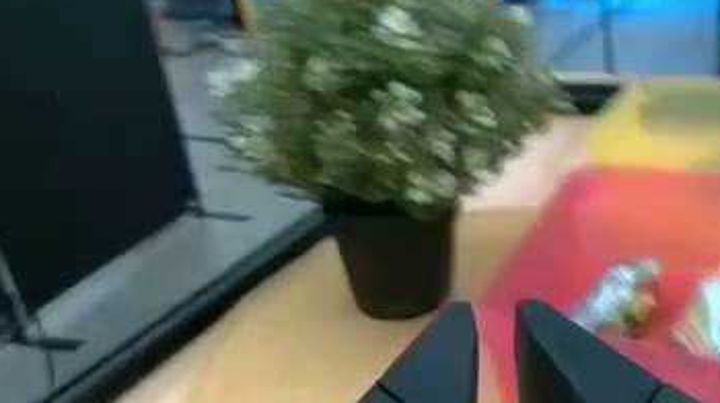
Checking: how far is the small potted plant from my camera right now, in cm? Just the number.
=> 32.4
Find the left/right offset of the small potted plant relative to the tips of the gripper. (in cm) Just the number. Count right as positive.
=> -3.4
